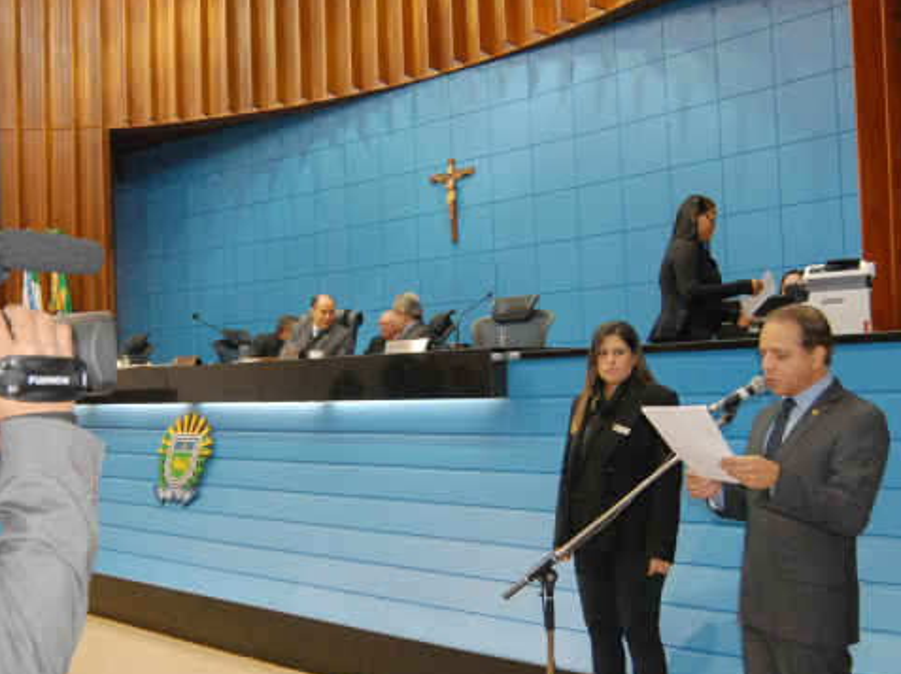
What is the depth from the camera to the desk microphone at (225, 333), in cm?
585.2
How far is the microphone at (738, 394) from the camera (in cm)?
187.5
